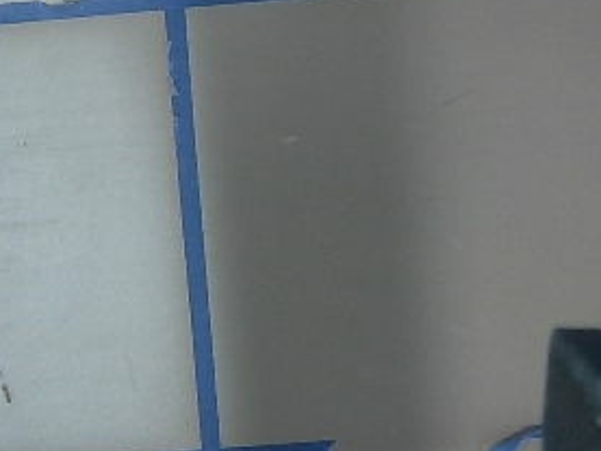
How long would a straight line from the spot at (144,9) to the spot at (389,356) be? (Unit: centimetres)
21.6 cm

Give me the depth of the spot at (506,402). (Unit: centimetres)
55.3 cm

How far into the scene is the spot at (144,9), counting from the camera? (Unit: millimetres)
471 mm

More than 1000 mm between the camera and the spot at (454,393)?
no

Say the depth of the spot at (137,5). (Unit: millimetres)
470 mm

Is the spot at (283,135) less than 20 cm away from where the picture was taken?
no

